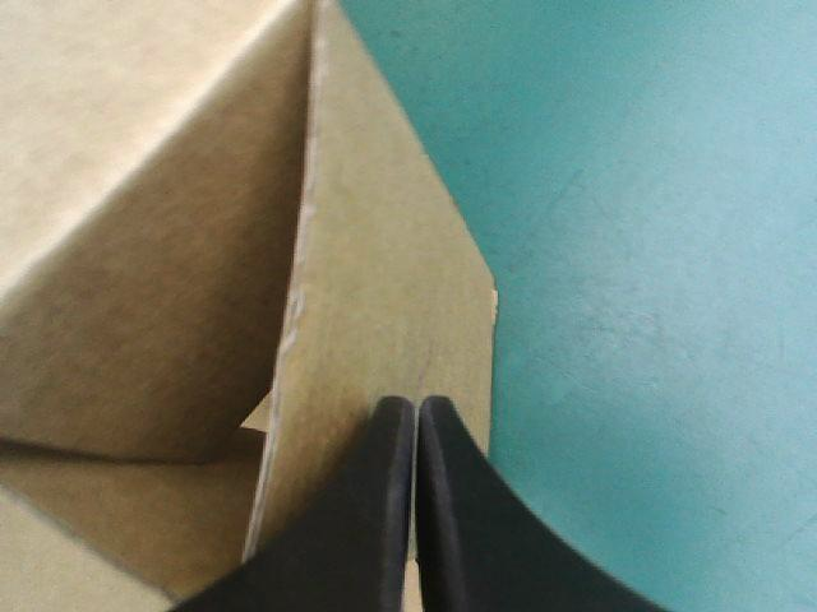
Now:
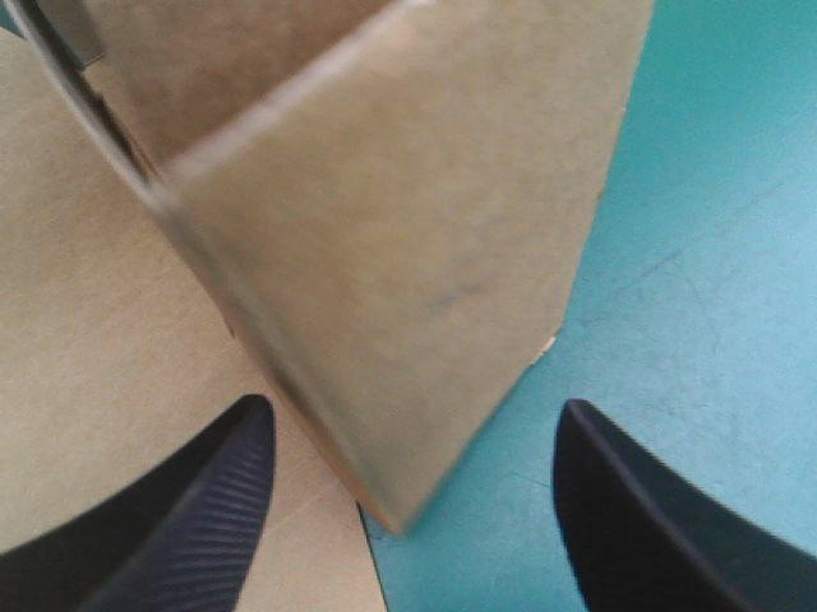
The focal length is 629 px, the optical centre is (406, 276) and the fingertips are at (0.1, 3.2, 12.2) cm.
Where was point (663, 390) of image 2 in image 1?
[591, 310]
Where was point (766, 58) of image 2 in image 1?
out of view
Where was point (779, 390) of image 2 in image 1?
[691, 280]
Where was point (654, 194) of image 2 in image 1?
[542, 121]
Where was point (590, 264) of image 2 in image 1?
[503, 209]
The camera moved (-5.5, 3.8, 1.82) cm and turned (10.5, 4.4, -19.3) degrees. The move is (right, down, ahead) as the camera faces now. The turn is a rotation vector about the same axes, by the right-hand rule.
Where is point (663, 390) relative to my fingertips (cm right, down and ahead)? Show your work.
Same point in image 1: (591, 310)
Lens distortion: small
Without the rotation = (591, 310) rotated by (-10.5, -4.4, 19.3) degrees = (505, 477)
Shift in x = 505 - 663 = -158 px
Pixels from centre = 505 - 406 = 99 px
Depth = (focal length * move right - pixels from centre * move ahead) / shift = (629 * (-5.5) - 99 * 1.82) / (-158) = (-3459.5 - 180.18) / (-158) = -3639.68 / (-158) = 23.0 cm
Right of the camera = (x - centre x) * depth / focal length = (663 - 406) * 23.0 / 629 = 9.4 cm
Down from the camera = (y - centre y) * depth / focal length = (390 - 276) * 23.0 / 629 = 4.2 cm
Offset = (right, down, depth) - fingertips = (9.4, 4.2, 23.0) - (0.1, 3.2, 12.2) = (9.3, 1.0, 10.8) cm
If I closed now, would that point be between the fingertips? no
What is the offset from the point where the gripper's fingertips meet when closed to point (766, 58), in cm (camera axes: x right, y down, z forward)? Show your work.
Same point in image 1: out of view, so can't triangulate
Depth by eye: about 29.0 cm
Right of the camera: about 16.4 cm
Down from the camera: about -10.0 cm
Offset = (right, down, depth) - fingertips = (16.4, -10.0, 29.0) - (0.1, 3.2, 12.2) = (16.3, -13.2, 16.8) cm
If I closed now, would that point be between the fingertips? no
